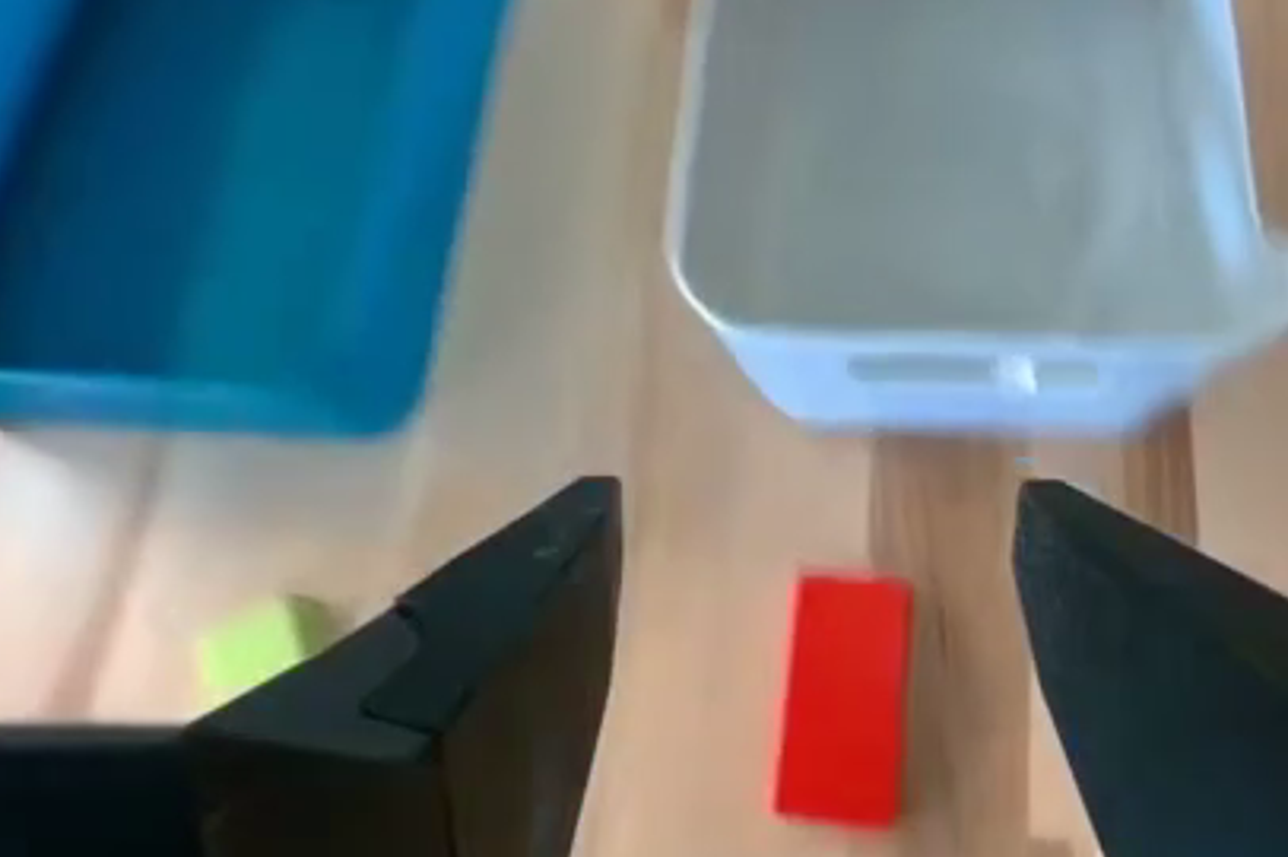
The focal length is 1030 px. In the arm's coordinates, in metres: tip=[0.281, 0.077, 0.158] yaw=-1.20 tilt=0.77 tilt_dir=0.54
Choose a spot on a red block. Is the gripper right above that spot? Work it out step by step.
Red block: at (845, 693)
Where the gripper would land: (890, 685)
Error right in the picture ≈ -0.011 m
Error up in the picture ≈ -0.002 m
Picture right, in the arm's axes = (cos(yaw), sin(yaw)) = (cos(-1.20), sin(-1.20)) = (0.362, -0.932)
Picture up, in the arm's axes = (-sin(yaw), cos(yaw)) = (0.932, 0.362)
Move = error right × picture right + error up × picture up = -0.011 × (0.362, -0.932) + (-0.002) × (0.932, 0.362) = (-0.006, 0.010) m
Target = tip + move = (0.281, 0.077) + (-0.006, 0.010) = (0.275, 0.087) m
Distance to move = √((-0.006)² + 0.010²) = 0.012 m
Lined up (within 0.02 m)? 0.012 < 0.02, so yes
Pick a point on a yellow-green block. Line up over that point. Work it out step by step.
Yellow-green block: at (268, 645)
Where the gripper would land: (890, 685)
Error right in the picture ≈ -0.171 m
Error up in the picture ≈ 0.013 m
Picture right, in the arm's axes = (cos(yaw), sin(yaw)) = (cos(-1.20), sin(-1.20)) = (0.362, -0.932)
Picture up, in the arm's axes = (-sin(yaw), cos(yaw)) = (0.932, 0.362)
Move = error right × picture right + error up × picture up = -0.171 × (0.362, -0.932) + 0.013 × (0.932, 0.362) = (-0.050, 0.164) m
Target = tip + move = (0.281, 0.077) + (-0.050, 0.164) = (0.231, 0.241) m
Distance to move = √((-0.050)² + 0.164²) = 0.171 m
Lined up to begin with (within 0.02 m)? 0.171 ≥ 0.02, so no
